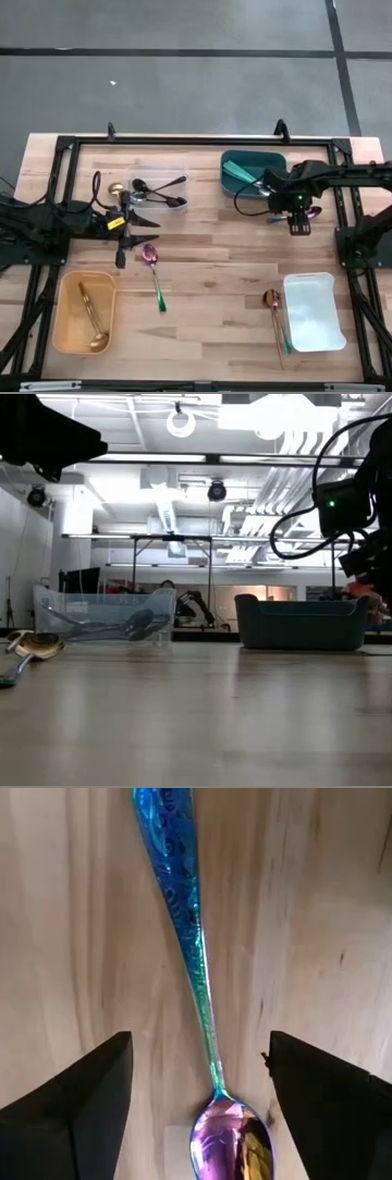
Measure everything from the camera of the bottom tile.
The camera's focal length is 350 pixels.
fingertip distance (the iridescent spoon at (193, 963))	1.1 inches.
